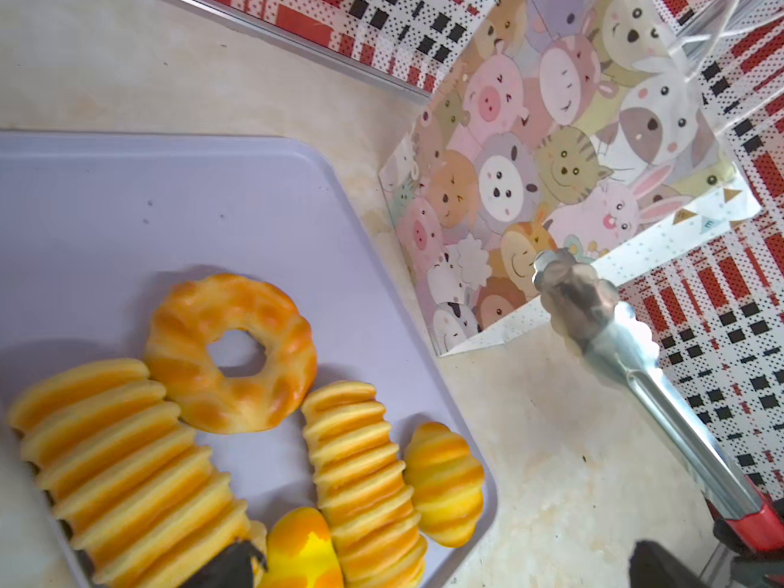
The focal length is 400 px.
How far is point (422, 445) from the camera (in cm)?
32.1
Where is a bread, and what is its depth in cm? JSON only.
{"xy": [353, 452], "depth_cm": 27.1}
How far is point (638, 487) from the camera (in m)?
0.55
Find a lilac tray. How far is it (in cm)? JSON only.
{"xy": [60, 227], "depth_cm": 24.4}
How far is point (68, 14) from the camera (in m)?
0.29
